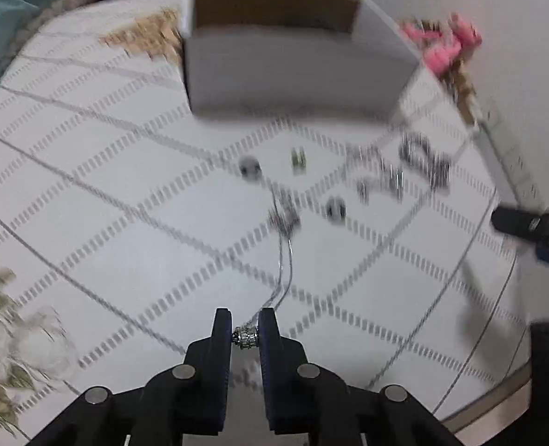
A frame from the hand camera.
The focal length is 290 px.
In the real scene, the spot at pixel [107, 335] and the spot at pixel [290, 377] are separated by 5in, point to point.
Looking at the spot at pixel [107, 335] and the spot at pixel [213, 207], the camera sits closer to the spot at pixel [107, 335].
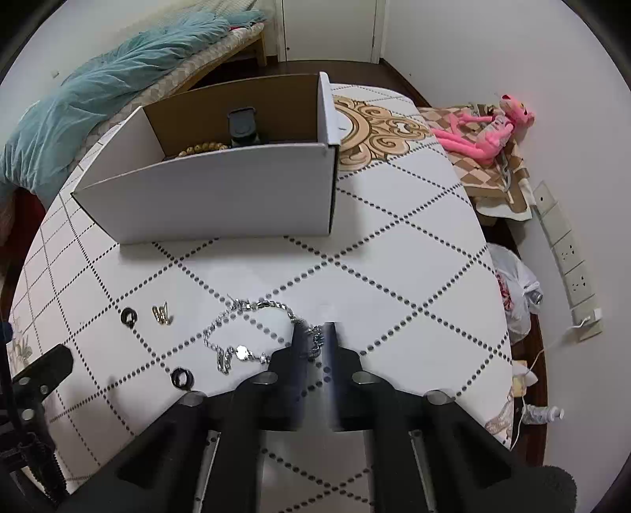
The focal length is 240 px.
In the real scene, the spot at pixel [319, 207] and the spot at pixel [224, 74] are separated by 91in, point to point.
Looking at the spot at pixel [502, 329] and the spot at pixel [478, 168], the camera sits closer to the spot at pixel [502, 329].
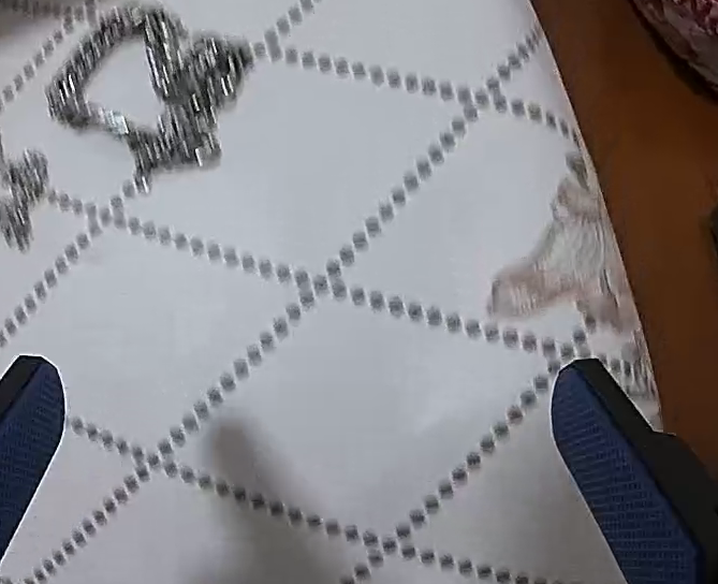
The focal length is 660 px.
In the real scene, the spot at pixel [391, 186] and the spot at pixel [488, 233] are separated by 1in, point to point.
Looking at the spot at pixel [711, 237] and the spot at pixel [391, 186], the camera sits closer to the spot at pixel [391, 186].
